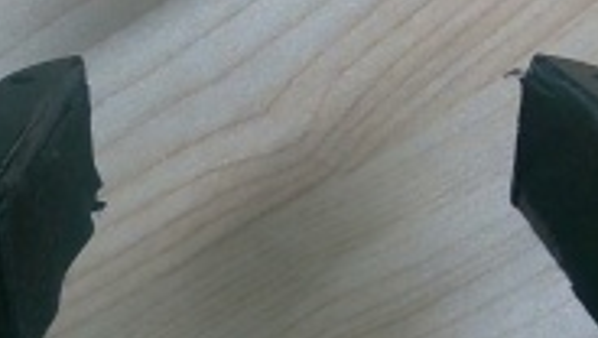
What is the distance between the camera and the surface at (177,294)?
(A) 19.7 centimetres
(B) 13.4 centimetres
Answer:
B
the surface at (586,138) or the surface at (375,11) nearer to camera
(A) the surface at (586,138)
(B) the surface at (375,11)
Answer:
A
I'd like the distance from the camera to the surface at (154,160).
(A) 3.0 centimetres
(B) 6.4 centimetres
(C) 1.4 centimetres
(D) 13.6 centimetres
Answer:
D
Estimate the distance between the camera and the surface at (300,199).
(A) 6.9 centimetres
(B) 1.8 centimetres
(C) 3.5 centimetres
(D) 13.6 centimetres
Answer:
D
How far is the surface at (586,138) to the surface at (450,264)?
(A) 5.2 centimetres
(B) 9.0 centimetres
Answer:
A
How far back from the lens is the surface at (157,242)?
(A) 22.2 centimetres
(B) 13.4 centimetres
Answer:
B
